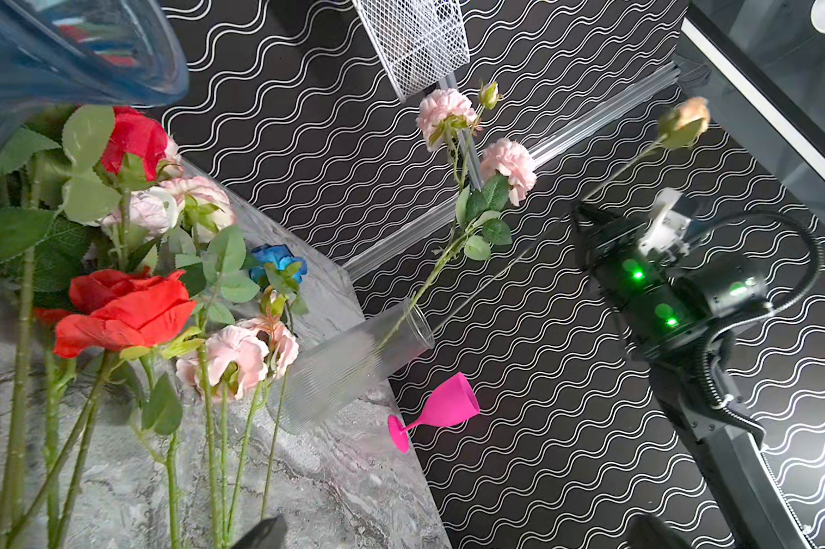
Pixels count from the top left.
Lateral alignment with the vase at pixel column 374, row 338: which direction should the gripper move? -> left
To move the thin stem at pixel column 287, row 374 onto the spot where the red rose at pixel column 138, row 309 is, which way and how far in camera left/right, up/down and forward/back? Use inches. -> left 0.3 in, up 2.9 in, back 7.5 in
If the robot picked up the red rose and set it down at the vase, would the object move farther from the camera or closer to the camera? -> farther
